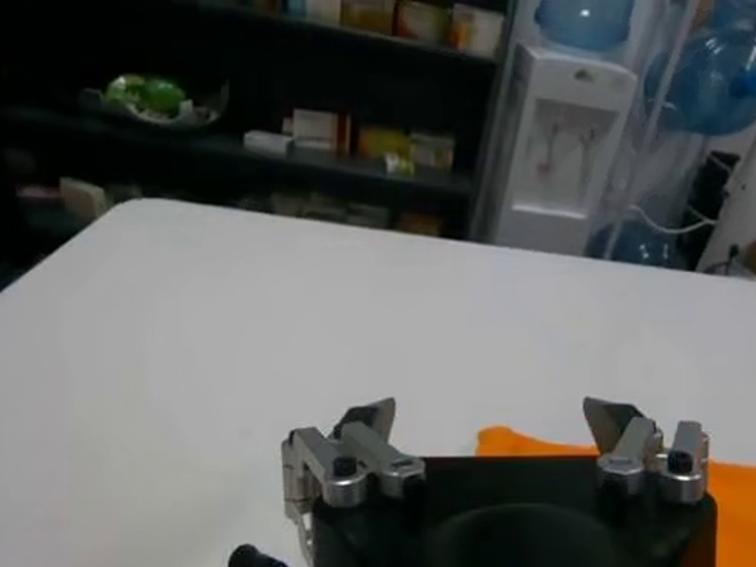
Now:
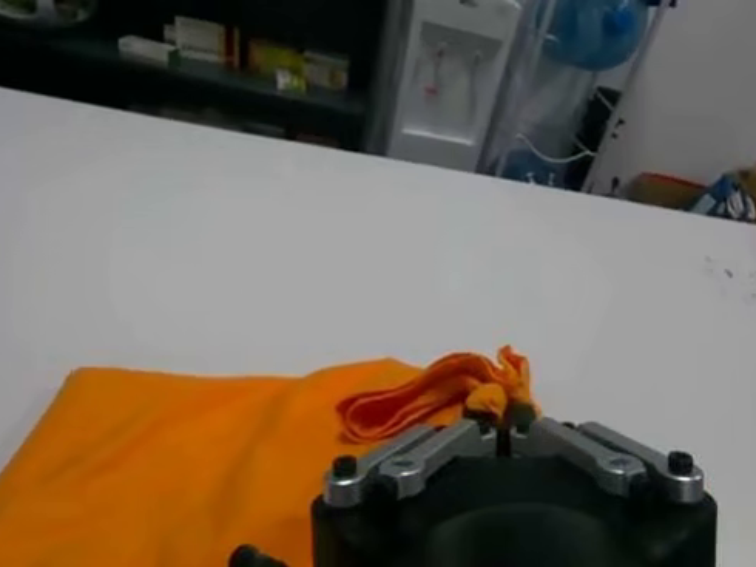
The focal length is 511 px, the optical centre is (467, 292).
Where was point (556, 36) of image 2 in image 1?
[674, 103]
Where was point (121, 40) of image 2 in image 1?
[246, 135]
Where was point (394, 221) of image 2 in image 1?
[619, 345]
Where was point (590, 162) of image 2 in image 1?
[710, 232]
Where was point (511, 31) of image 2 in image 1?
[628, 102]
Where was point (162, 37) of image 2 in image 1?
[281, 130]
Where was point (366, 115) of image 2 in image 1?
[471, 192]
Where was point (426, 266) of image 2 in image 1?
[685, 411]
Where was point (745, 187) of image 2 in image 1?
out of view
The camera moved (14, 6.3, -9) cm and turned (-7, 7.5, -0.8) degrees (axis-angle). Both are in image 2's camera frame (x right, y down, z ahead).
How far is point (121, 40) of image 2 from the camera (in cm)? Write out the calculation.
Match in image 1: (246, 135)
Lens distortion: small
With the camera's turn undone = (246, 135) rotated by (7, -7.5, 0.8) degrees = (151, 45)
Parallax in x = 151 - 121 = 30 px
Pixels from centre = 151 - 467 = -316 px
Depth = (focal length × move right - pixels from centre × move ahead) / parallax = (511 × 14 - (-316) × (-9)) / 30 = (7154 - 2844) / 30 = 4310 / 30 = 143.7 cm
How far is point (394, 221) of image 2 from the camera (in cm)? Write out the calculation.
Match in image 1: (619, 345)
Lens distortion: small
With the camera's turn undone = (619, 345) rotated by (7, -7.5, 0.8) degrees = (548, 283)
Parallax in x = 548 - 394 = 154 px
Pixels from centre = 548 - 467 = 81 px
Depth = (focal length × move right - pixels from centre × move ahead) / parallax = (511 × 14 - 81 × (-9)) / 154 = (7154 - (-729)) / 154 = 7883 / 154 = 51.2 cm
